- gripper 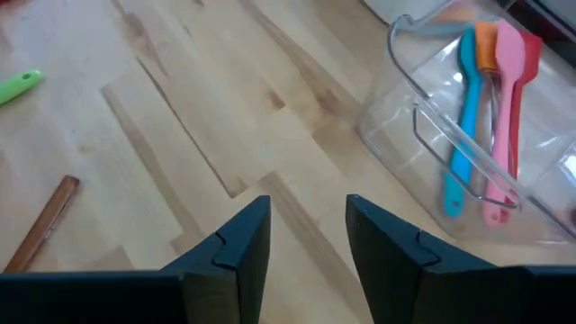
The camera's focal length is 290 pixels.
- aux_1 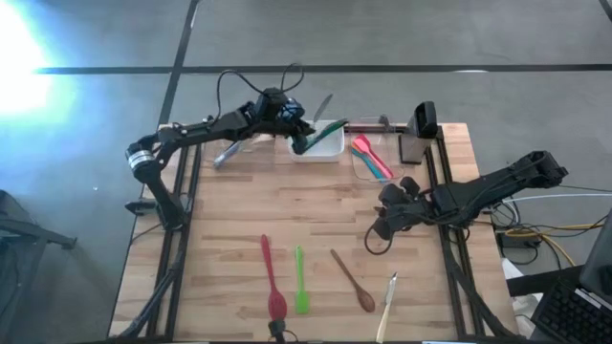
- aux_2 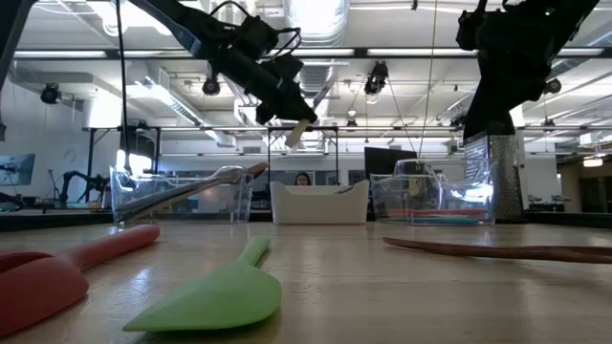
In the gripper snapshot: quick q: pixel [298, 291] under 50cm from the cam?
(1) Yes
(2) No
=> 1
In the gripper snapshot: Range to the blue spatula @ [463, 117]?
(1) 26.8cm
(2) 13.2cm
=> 1
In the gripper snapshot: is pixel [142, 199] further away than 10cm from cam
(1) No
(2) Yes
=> 2
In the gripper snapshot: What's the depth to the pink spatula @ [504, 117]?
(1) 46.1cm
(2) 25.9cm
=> 2
